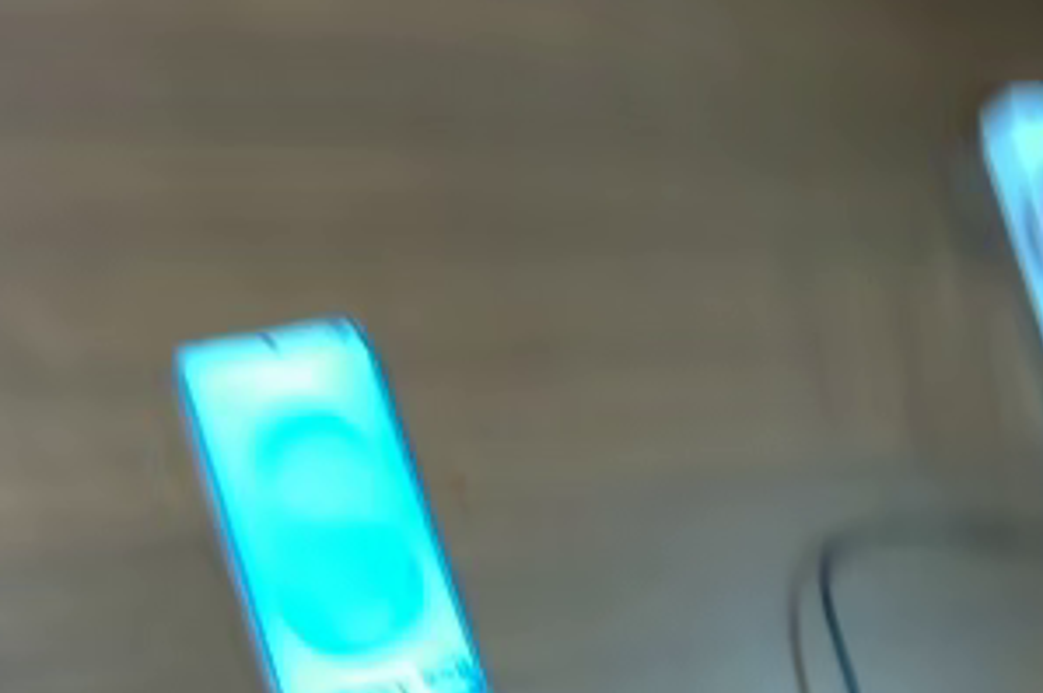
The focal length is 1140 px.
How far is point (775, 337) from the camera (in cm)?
51.6
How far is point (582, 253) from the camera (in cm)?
48.5
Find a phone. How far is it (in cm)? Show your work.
Location: (330, 544)
Edge pixels: (230, 562), (426, 497)
Apparent size = √((426 − 230)² + (562 − 497)²) = 206 px
Real size ≈ 7.2 cm
Distance = focal length × real size / apparent size = 1140 × 7.2 / 206 = 39.8 cm
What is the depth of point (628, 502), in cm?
45.7
